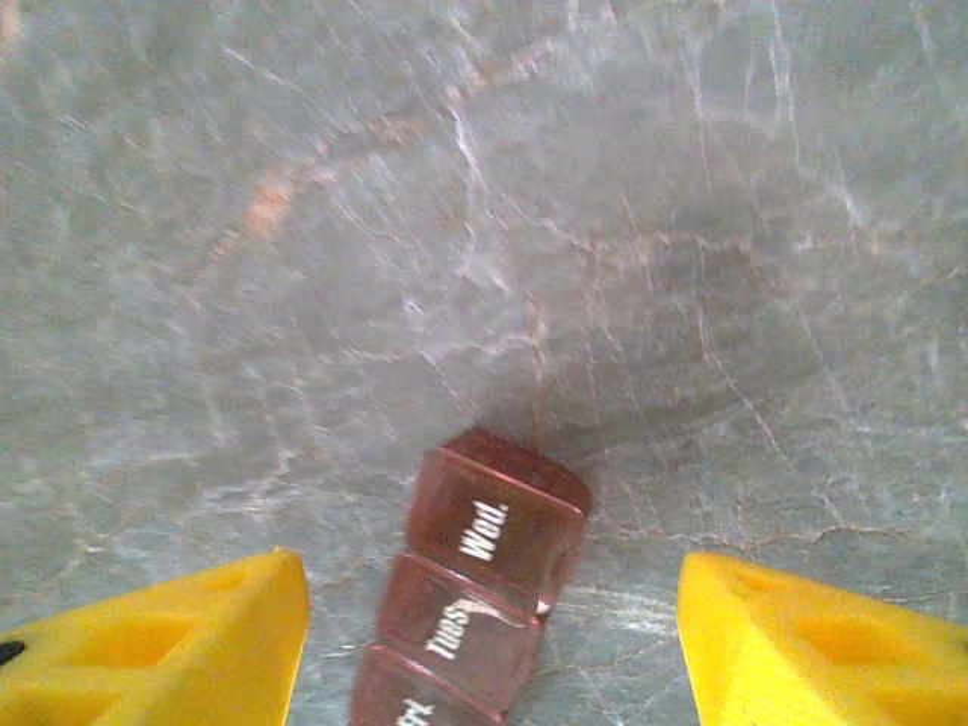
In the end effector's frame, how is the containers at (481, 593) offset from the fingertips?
2 millimetres left, then 36 millimetres down, then 30 millimetres forward
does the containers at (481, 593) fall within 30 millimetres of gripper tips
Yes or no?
no
